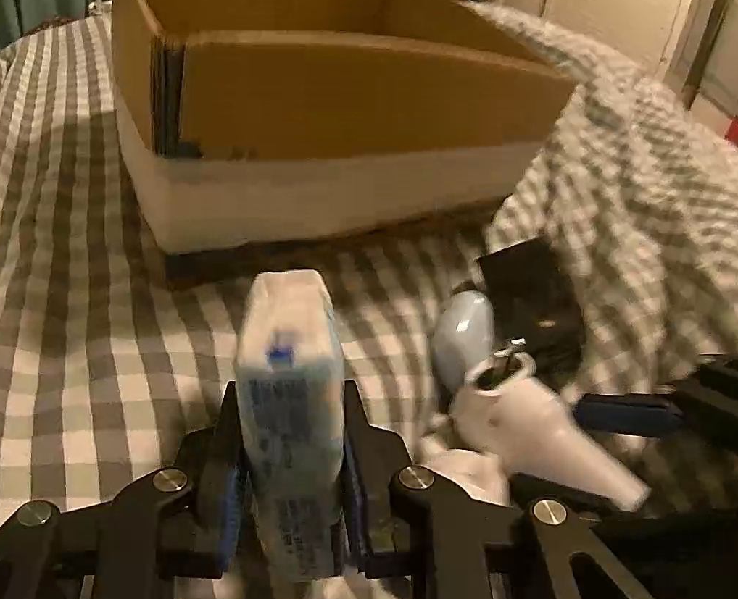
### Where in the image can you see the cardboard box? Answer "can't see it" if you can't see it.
x=305, y=92

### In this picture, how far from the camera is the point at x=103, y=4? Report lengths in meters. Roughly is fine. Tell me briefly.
The point at x=103, y=4 appears at a camera distance of 1.12 m.

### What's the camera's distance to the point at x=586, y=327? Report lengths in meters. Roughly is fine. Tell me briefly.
The distance between the lens and the point at x=586, y=327 is 0.23 m.

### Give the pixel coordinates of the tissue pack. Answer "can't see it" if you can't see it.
x=288, y=389

